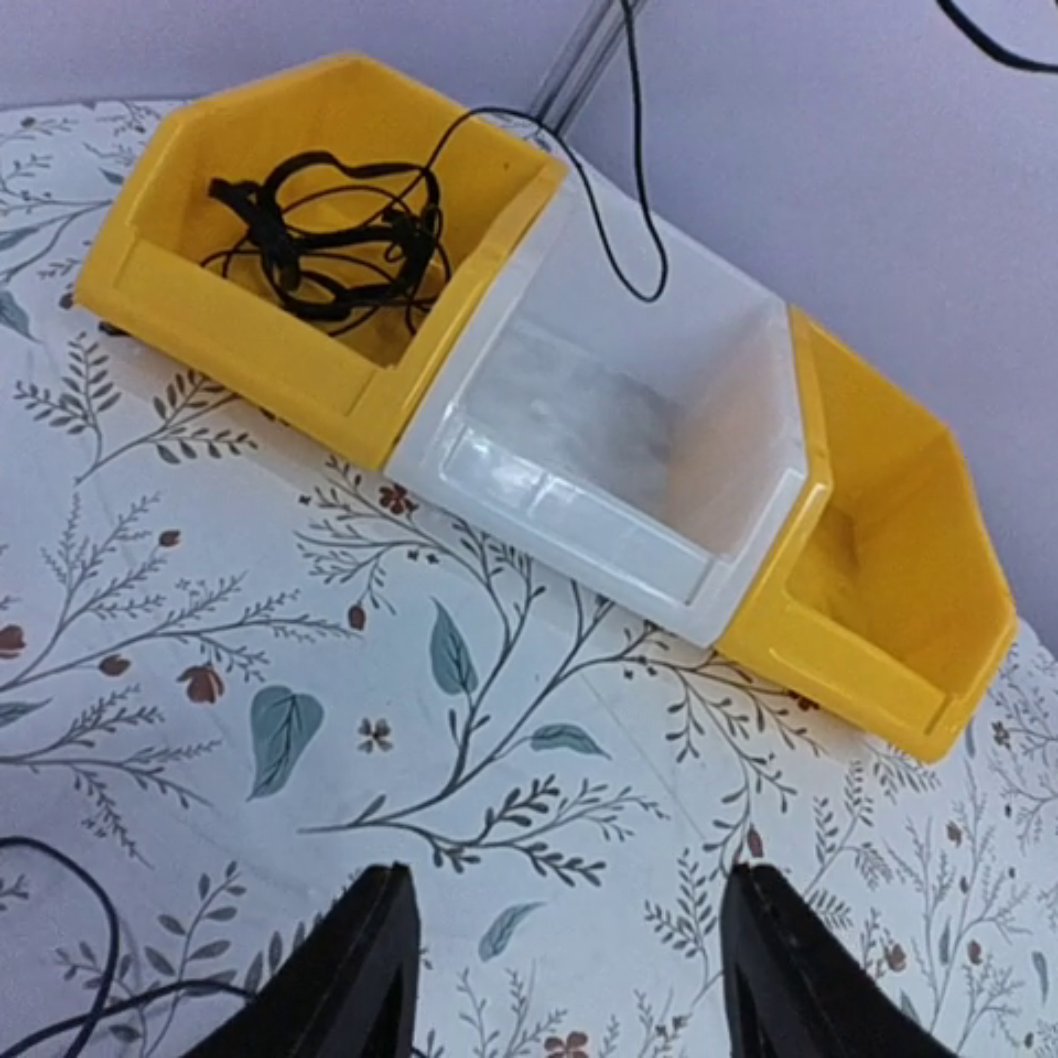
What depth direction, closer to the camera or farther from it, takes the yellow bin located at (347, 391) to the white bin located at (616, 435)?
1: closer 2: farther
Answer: 2
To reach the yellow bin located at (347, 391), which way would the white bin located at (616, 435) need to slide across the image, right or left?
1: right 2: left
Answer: 2
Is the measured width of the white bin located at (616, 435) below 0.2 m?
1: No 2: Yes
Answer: 2
